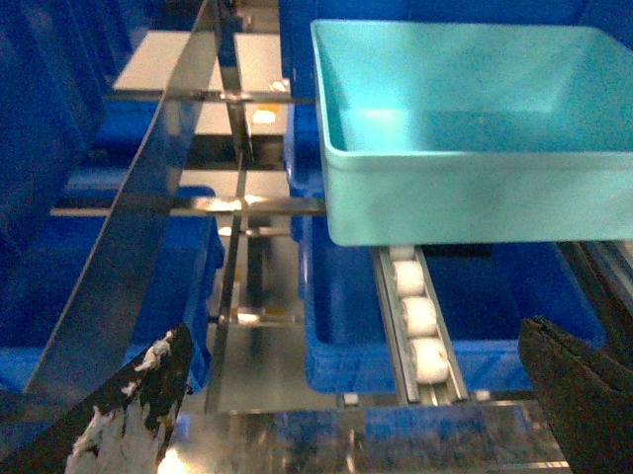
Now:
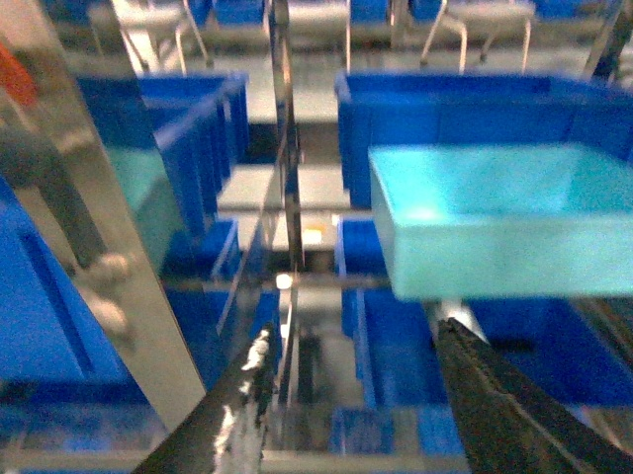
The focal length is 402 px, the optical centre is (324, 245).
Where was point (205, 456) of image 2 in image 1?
on the gripper
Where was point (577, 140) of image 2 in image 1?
[591, 16]
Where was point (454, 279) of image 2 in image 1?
[408, 225]
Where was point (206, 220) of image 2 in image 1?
[85, 120]
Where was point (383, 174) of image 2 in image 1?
[328, 60]
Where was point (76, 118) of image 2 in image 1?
out of view
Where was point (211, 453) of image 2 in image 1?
on the gripper
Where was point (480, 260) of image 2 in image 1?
[444, 203]
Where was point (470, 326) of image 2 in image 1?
[423, 284]
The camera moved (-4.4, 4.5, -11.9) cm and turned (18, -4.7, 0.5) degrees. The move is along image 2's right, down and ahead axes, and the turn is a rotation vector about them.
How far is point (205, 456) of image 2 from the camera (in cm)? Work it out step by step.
Same point in image 1: it moves with the camera, so can't triangulate
Estimated depth ≈ 6.1 cm
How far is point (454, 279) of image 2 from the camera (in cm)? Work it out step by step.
Same point in image 1: (408, 225)
Lens distortion: small
With the camera's turn undone = (408, 225) rotated by (-18, 4.7, -0.5) degrees = (447, 354)
Shift in y = 354 − 279 = 75 px
Pixels from centre = 354 − 245 = 109 px
Depth = (focal length × move down − pixels from centre × move ahead) ÷ shift = (402 × 4.5 − 109 × (-11.9)) ÷ 75 = (1809 − (-1297.1)) ÷ 75 = 3106.1 ÷ 75 = 41.4 cm
